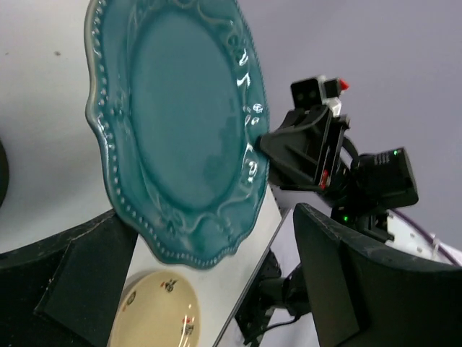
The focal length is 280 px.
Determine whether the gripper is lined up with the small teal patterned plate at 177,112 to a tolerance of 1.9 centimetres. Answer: No.
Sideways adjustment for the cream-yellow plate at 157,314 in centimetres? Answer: Left: 8.7 centimetres.
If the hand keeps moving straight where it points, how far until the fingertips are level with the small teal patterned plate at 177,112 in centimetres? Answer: Around 5.3 centimetres.
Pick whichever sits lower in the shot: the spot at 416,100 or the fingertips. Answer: The fingertips.
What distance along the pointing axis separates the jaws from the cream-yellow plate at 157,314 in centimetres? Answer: Around 1.5 centimetres.
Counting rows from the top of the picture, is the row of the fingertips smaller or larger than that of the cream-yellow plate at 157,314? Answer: Smaller.
